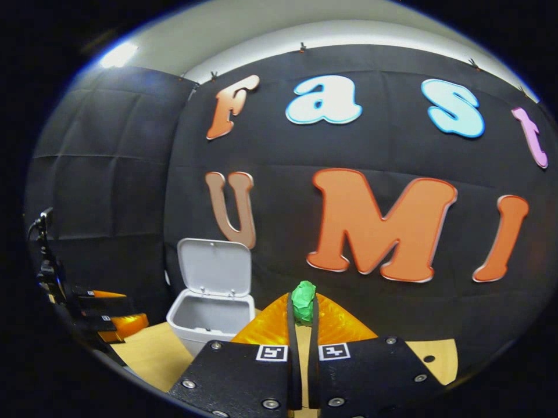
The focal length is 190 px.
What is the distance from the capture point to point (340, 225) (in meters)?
0.502

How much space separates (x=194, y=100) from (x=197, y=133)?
289 mm

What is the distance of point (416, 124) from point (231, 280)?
2.366 feet

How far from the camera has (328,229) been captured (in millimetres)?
522

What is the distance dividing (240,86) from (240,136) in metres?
0.305

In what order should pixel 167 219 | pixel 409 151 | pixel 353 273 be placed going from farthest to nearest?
pixel 167 219
pixel 353 273
pixel 409 151

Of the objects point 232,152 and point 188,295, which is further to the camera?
point 232,152

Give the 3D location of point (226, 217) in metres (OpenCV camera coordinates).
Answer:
(-0.203, 0.036, 0.711)

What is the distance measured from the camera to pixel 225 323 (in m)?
0.471

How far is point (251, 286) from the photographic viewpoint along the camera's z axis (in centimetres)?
71.6

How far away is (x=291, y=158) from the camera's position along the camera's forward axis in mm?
565

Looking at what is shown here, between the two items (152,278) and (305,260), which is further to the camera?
(152,278)

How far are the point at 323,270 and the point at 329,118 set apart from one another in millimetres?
535

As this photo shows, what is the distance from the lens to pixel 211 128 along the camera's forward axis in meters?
0.750

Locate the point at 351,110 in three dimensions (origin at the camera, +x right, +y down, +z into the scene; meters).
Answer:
(0.208, -0.340, 0.460)

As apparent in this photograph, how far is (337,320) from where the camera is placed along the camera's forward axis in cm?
8.6

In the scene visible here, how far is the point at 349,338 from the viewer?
0.214ft
